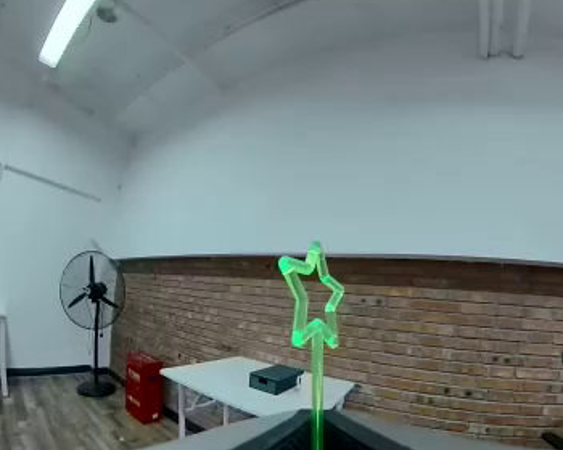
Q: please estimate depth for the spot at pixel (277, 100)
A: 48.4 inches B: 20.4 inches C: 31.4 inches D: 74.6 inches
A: D
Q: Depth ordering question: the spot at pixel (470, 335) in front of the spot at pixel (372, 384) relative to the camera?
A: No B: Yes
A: B
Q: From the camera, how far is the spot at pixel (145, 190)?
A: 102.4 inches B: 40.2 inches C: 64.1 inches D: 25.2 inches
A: A
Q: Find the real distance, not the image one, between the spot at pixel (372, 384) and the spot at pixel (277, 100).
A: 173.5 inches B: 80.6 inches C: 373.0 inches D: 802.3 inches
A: B
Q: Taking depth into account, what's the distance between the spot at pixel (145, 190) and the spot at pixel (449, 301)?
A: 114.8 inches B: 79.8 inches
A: A
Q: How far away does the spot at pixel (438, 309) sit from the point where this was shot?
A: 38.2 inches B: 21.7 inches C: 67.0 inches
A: A
